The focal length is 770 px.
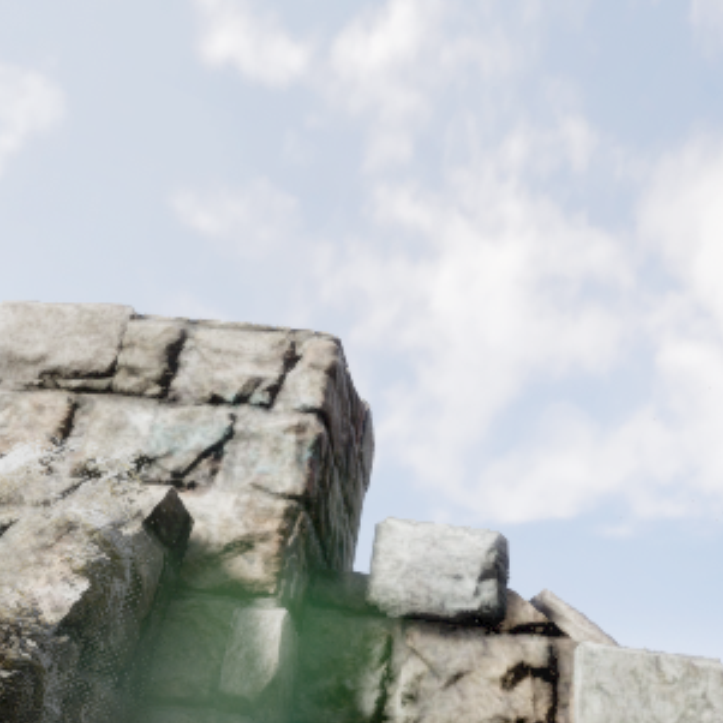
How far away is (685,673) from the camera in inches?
91.3

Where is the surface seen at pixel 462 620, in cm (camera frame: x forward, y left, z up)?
(255, -35, -91)

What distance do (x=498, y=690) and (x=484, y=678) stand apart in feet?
0.21

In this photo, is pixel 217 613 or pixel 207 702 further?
pixel 217 613

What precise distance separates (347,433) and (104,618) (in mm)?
1617

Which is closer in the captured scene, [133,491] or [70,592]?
[70,592]

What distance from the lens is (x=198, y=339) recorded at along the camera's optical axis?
318cm

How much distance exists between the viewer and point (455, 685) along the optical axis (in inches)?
96.1

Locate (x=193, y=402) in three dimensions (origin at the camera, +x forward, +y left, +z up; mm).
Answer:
(2991, 588, -182)

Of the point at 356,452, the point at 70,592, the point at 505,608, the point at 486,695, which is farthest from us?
the point at 356,452

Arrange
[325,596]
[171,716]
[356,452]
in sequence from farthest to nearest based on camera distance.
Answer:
[356,452] > [325,596] > [171,716]

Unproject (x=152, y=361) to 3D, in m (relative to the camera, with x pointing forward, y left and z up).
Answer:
(3.15, 0.75, -0.04)

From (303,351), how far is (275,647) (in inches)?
45.9

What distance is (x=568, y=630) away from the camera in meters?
2.64

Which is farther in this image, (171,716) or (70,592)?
(171,716)

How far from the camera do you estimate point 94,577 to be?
6.41 ft

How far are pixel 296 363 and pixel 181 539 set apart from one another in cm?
81

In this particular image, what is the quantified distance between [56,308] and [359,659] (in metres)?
1.83

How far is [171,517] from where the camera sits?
2473 millimetres

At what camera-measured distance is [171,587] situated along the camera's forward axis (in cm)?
249

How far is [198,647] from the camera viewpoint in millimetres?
2374

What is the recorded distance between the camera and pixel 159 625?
2413mm

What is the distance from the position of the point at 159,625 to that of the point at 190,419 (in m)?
0.79
